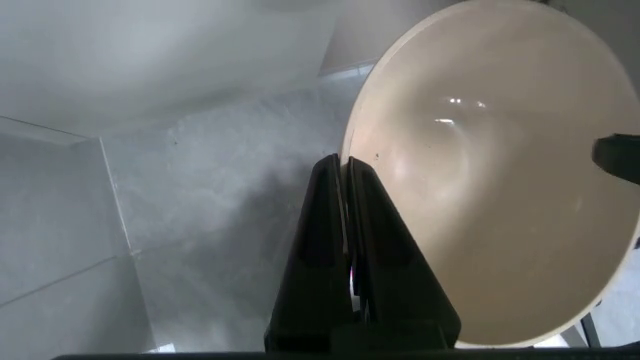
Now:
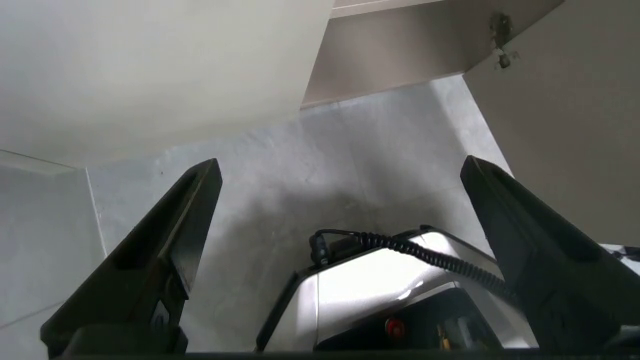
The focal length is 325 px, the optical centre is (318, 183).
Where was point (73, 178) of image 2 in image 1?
[87, 148]
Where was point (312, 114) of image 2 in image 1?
[330, 82]
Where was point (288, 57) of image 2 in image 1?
[307, 16]
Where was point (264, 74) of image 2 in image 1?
[281, 36]
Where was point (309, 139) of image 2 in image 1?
[327, 108]
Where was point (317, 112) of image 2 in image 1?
[335, 79]
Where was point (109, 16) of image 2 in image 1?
out of view
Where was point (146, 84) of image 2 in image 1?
[153, 47]
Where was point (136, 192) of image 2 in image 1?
[151, 162]
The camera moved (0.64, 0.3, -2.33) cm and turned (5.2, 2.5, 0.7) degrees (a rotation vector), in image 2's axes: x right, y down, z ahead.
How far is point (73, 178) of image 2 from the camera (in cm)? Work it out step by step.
Match in image 1: (87, 148)
Lens distortion: small
With the camera's turn undone = (87, 148) rotated by (-5.2, -2.5, -0.7) degrees = (66, 180)
Parallax in x = 66 - 73 = -7 px, too small to triangulate
Depth by eye ≈ 60.0 cm
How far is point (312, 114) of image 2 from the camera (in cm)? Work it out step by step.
Match in image 1: (330, 82)
Lens distortion: small
With the camera's turn undone = (330, 82) rotated by (-5.2, -2.5, -0.7) degrees = (315, 114)
Parallax in x = 315 - 312 = 3 px, too small to triangulate
Depth by eye ≈ 73.3 cm
